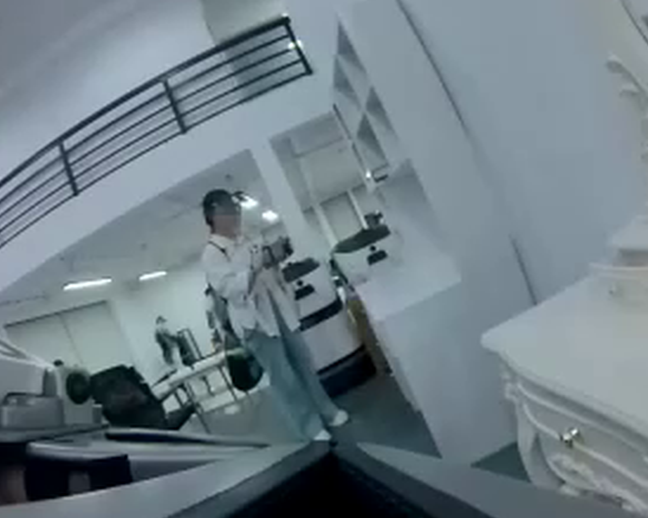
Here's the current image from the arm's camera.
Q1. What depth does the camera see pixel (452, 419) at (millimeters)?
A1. roughly 1300 millimeters

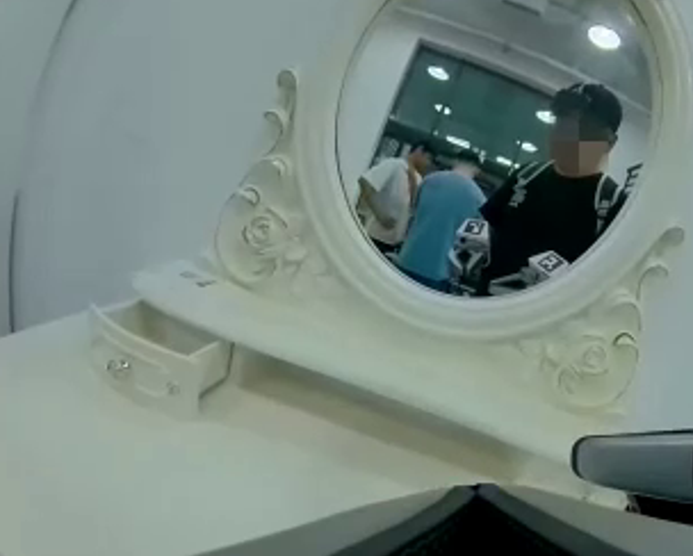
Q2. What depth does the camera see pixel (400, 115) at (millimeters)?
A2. roughly 487 millimeters

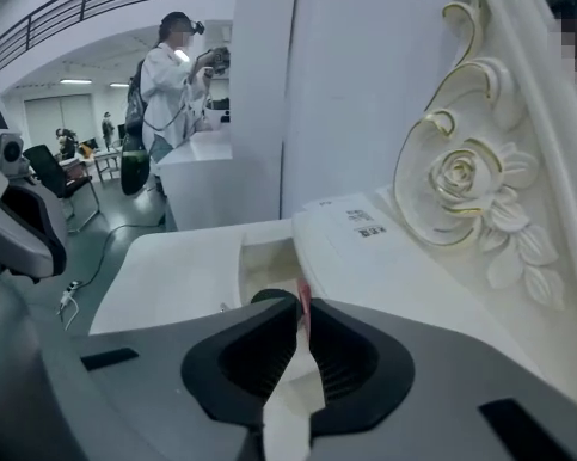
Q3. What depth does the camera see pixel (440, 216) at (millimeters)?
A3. roughly 144 millimeters

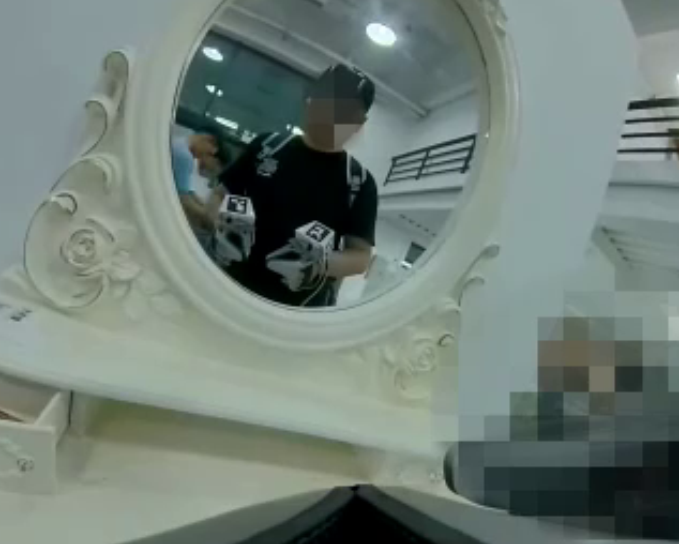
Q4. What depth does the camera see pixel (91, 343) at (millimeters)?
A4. roughly 315 millimeters

